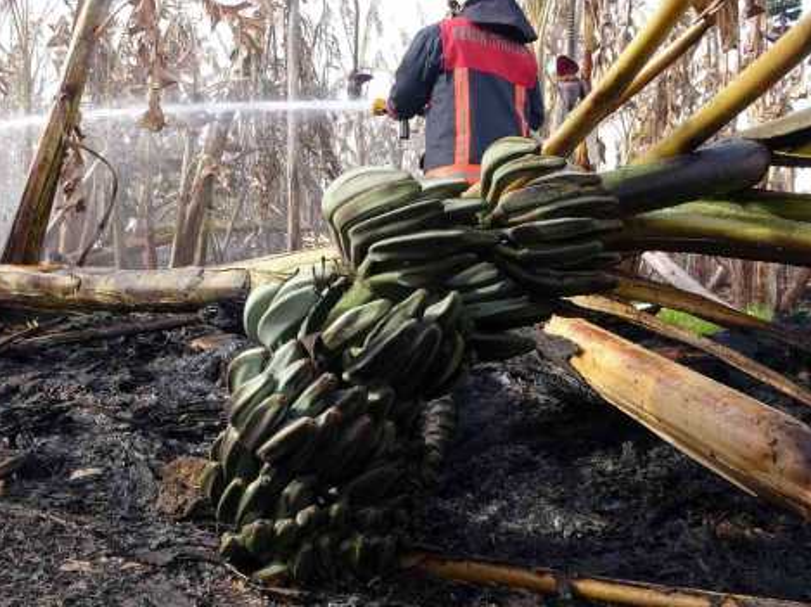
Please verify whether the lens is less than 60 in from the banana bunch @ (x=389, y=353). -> No
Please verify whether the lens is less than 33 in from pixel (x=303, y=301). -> No
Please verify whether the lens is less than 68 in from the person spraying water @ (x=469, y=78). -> No
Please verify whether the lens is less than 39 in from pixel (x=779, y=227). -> No
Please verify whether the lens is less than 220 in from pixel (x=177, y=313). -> Yes
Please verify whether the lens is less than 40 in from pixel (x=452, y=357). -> No
